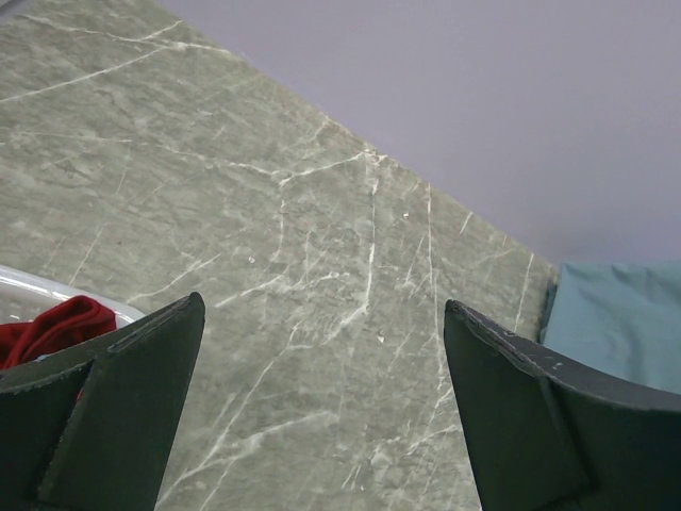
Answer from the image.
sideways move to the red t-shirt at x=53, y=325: 0.151 meters to the left.
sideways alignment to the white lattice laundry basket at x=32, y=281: 0.180 meters to the left.
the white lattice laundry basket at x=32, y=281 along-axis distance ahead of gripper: 0.063 meters.
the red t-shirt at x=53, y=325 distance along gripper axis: 0.032 meters.
